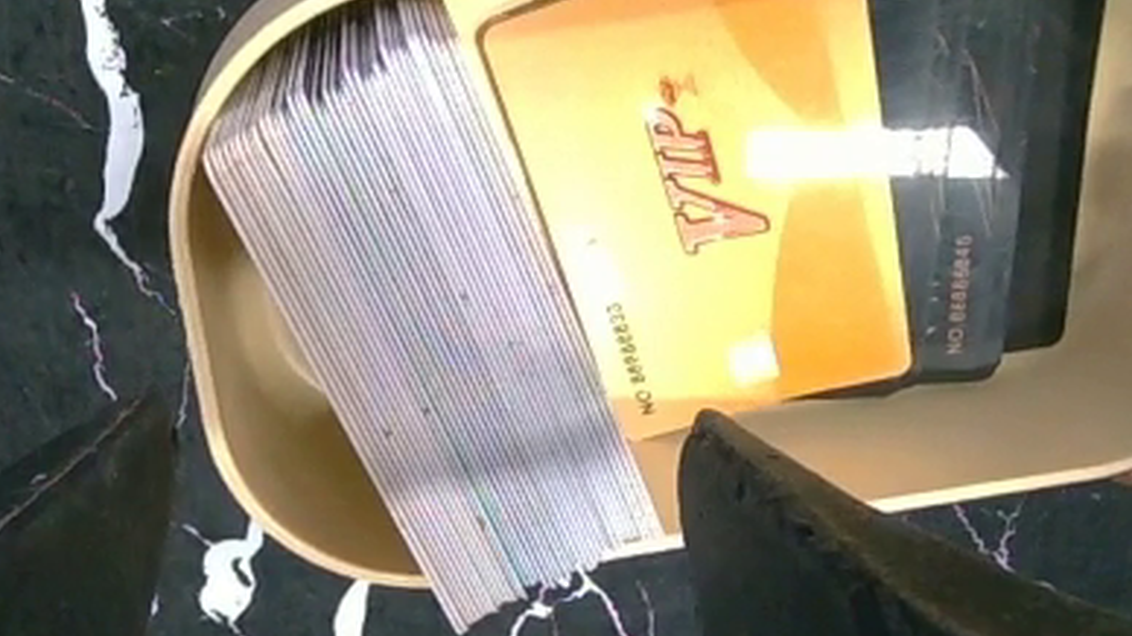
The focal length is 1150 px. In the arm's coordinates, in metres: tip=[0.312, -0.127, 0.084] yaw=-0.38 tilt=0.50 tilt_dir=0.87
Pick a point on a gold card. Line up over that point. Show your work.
Gold card: at (730, 264)
Going straight down, the gripper lands at: (411, 400)
Gap right in the picture: about 0.064 m
Gap up in the picture: about 0.000 m
Picture right, in the arm's axes = (cos(yaw), sin(yaw)) = (cos(-0.38), sin(-0.38)) = (0.929, -0.371)
Picture up, in the arm's axes = (-sin(yaw), cos(yaw)) = (0.371, 0.929)
Move = gap right * picture right + gap up * picture up = 0.064 * (0.929, -0.371) + 0.000 * (0.371, 0.929) = (0.059, -0.024) m
Target = tip + move = (0.312, -0.127) + (0.059, -0.024) = (0.371, -0.151) m
Length of the move = sqrt(0.059^2 + (-0.024)^2) = 0.064 m
Lined up before the move (within 0.02 m)? 0.064 >= 0.02, so no
